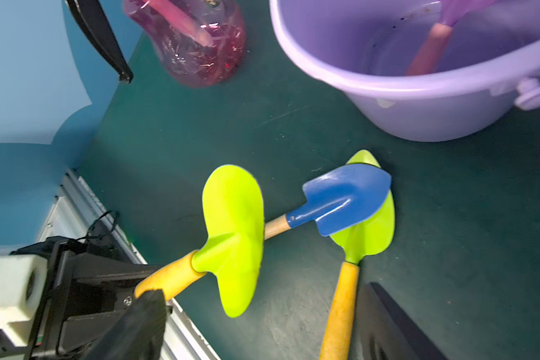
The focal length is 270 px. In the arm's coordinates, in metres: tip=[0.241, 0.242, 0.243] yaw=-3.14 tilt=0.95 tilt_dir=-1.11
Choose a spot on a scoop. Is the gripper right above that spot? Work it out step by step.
Scoop: pixel (228, 256)
Where the gripper would land: (375, 280)
Error right in the image: about -0.084 m
Error up in the image: about 0.019 m
Image right, in the arm's axes = (cos(yaw), sin(yaw)) = (cos(-3.14), sin(-3.14)) = (-1.000, -0.002)
Image up, in the arm's axes = (-sin(yaw), cos(yaw)) = (0.002, -1.000)
Move = error right * image right + error up * image up = -0.084 * (-1.000, -0.002) + 0.019 * (0.002, -1.000) = (0.084, -0.019) m
Target = tip + move = (0.241, 0.242) + (0.084, -0.019) = (0.325, 0.223) m
Distance to move = sqrt(0.084^2 + (-0.019)^2) = 0.086 m
Lined up (within 0.02 m)? 0.086 >= 0.02, so no
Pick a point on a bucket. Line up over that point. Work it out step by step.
Bucket: pixel (355, 8)
Where the gripper would land: (375, 280)
Error right in the image: about 0.027 m (measured parallel to the ground, though from here the point appears left of the landing spot)
Error up in the image: about 0.257 m
Image right, in the arm's axes = (cos(yaw), sin(yaw)) = (cos(-3.14), sin(-3.14)) = (-1.000, -0.002)
Image up, in the arm's axes = (-sin(yaw), cos(yaw)) = (0.002, -1.000)
Move = error right * image right + error up * image up = 0.027 * (-1.000, -0.002) + 0.257 * (0.002, -1.000) = (-0.026, -0.257) m
Target = tip + move = (0.241, 0.242) + (-0.026, -0.257) = (0.215, -0.015) m
Distance to move = sqrt((-0.026)^2 + (-0.257)^2) = 0.258 m
Lined up to begin with (within 0.02 m)? 0.258 >= 0.02, so no
